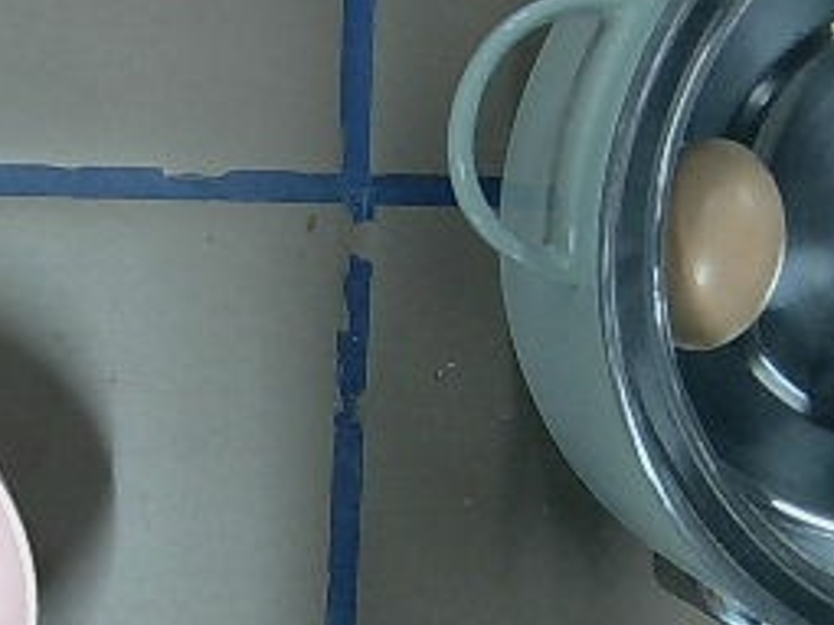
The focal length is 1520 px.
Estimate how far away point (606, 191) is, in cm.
36.3
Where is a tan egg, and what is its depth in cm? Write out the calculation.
Pixel: (721, 256)
Endpoints: (726, 142), (726, 341)
Size in the image = 341 - 142 = 199 px
Real size: about 5.5 cm
Depth = focal length * real size / size in the image = 1520 * 5.5 / 199 = 42.0 cm
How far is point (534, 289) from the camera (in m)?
0.419
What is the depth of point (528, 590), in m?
0.513
